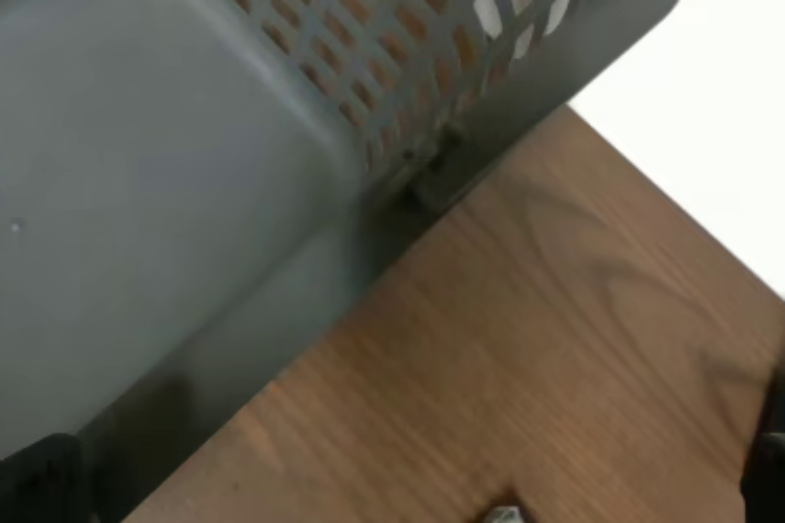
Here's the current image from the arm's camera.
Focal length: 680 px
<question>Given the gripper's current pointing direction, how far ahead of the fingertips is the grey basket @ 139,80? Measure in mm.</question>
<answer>320mm</answer>
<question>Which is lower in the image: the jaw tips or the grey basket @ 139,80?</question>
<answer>the jaw tips</answer>
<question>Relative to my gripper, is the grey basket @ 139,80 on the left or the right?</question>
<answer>left</answer>
